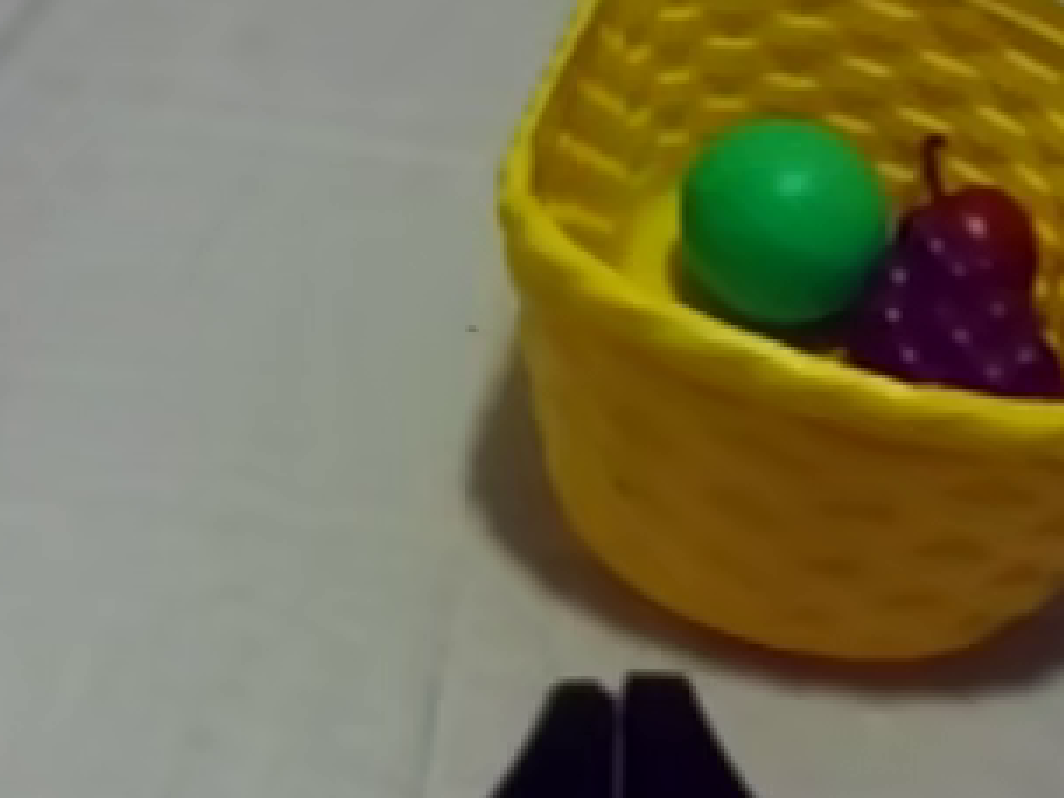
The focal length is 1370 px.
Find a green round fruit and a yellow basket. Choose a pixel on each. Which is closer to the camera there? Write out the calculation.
Green round fruit: at (785, 201), depth ≈ 39.6 cm
Yellow basket: at (848, 512), depth ≈ 29.0 cm
Comparison: 29.0 < 39.6
Answer: yellow basket
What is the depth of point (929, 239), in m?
0.395
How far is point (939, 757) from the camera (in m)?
0.327
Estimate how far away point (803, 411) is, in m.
0.266
